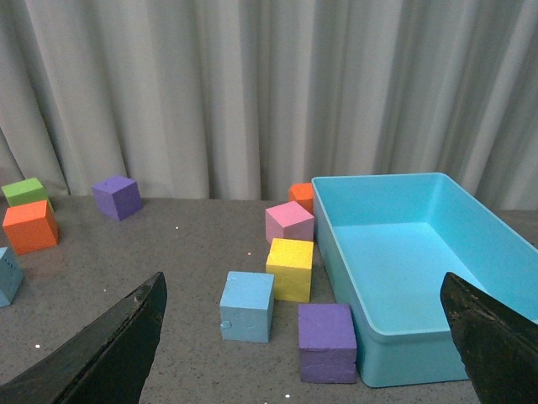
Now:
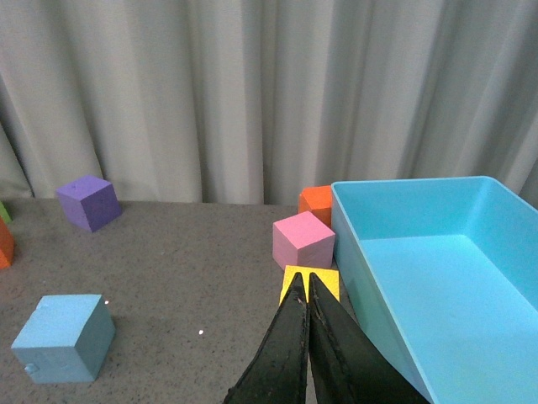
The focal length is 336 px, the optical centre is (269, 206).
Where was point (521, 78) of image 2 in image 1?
[470, 95]
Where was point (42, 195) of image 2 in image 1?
[77, 193]
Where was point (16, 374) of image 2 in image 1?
[70, 315]
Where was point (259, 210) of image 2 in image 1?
[256, 204]
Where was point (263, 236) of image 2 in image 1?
[259, 224]
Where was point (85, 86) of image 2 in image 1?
[116, 103]
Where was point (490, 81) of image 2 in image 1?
[442, 97]
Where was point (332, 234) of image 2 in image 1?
[311, 217]
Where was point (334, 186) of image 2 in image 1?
[313, 180]
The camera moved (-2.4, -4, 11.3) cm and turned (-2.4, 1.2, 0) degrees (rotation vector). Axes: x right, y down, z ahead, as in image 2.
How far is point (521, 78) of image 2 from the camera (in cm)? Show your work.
Same point in image 1: (470, 95)
Lens distortion: small
Without the rotation = (470, 95) rotated by (2.4, -1.2, 0) degrees = (463, 81)
Shift in x = 463 − 521 = -58 px
Pixels from centre = 463 − 269 = 194 px
Depth = (focal length × move right − pixels from centre × move ahead) / shift = (336 × (-2.4) − 194 × 11.3) / (-58) = (-806.4 − 2192.2) / (-58) = -2998.6 / (-58) = 51.7 cm
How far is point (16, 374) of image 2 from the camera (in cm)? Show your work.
Same point in image 1: (70, 315)
Lens distortion: small
Without the rotation = (70, 315) rotated by (2.4, -1.2, 0) degrees = (63, 301)
Shift in y = 301 − 374 = -73 px
Pixels from centre = 301 − 206 = 95 px
Depth = (focal length × move down − pixels from centre × move ahead) / shift = (336 × (-4) − 95 × 11.3) / (-73) = (-1344 − 1073.5) / (-73) = -2417.5 / (-73) = 33.1 cm
